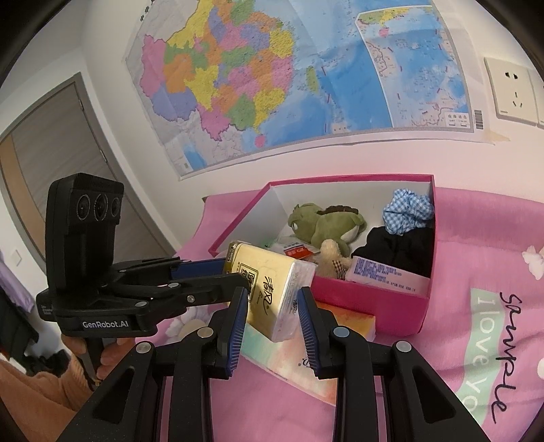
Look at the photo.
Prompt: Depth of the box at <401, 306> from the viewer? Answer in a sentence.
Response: The box at <401, 306> sits 13.7 centimeters from the camera.

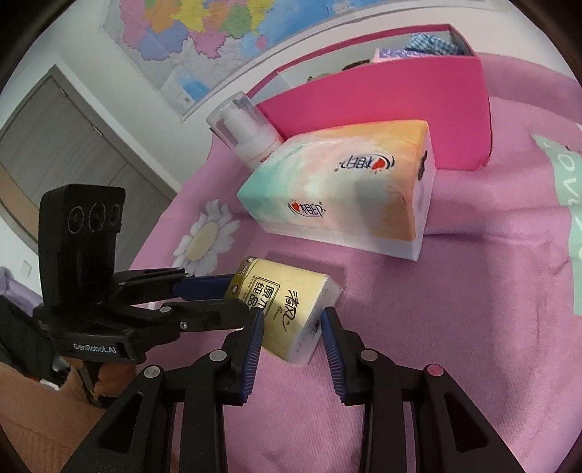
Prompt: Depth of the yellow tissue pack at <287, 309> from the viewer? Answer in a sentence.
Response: The yellow tissue pack at <287, 309> sits 11.6 centimeters from the camera.

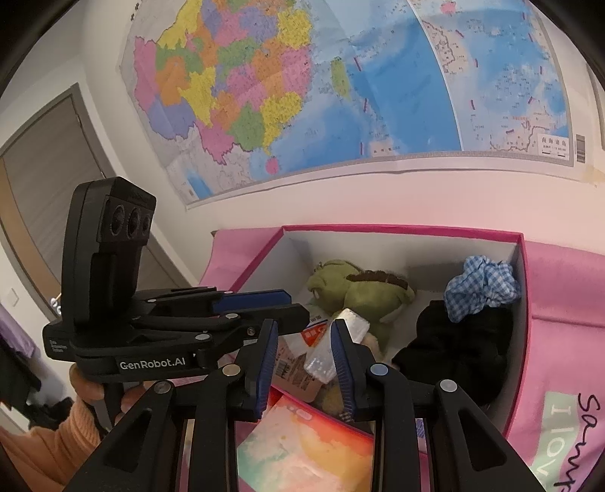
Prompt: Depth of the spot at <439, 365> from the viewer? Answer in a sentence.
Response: The spot at <439, 365> sits 13.6 centimeters from the camera.

